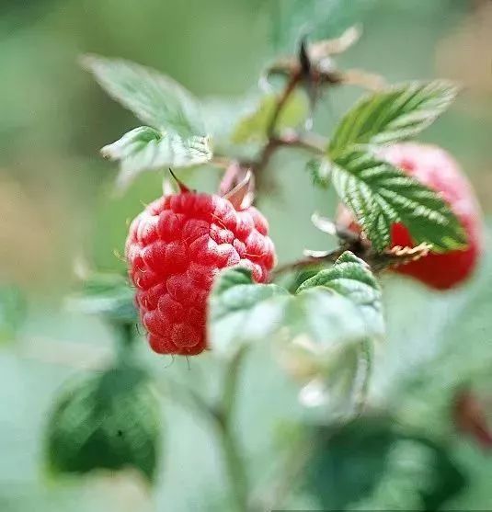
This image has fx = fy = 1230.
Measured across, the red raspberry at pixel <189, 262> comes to 18 millimeters.
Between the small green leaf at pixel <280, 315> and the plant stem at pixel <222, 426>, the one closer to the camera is the small green leaf.
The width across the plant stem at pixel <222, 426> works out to 3 millimeters.
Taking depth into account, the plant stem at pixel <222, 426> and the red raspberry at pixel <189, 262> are 50 millimeters apart.
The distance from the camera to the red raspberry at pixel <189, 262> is 156 millimeters.
